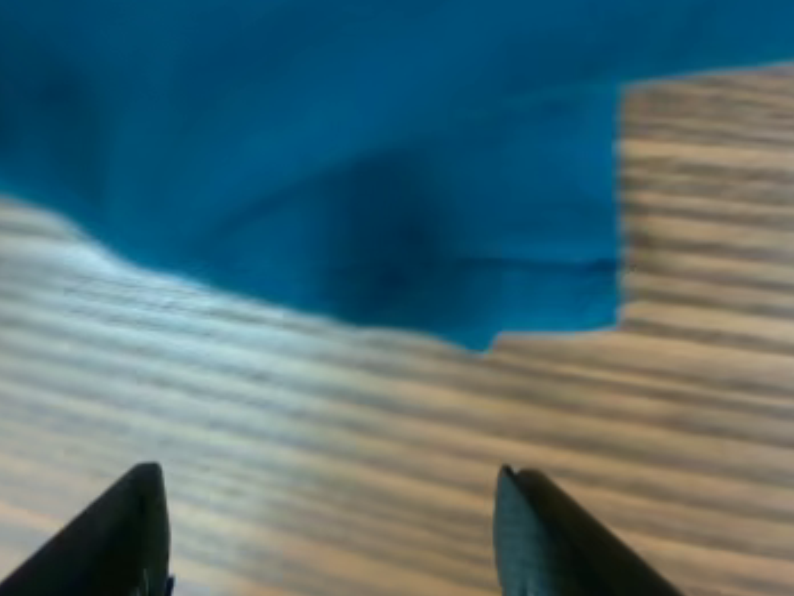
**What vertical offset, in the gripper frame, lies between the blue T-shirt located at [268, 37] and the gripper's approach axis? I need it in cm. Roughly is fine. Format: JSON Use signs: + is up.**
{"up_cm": 5}

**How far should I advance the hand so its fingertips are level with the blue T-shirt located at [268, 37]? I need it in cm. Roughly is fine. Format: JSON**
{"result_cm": 3}

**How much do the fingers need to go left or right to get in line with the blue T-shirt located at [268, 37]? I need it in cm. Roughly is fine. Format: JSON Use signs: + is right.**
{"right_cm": -1}

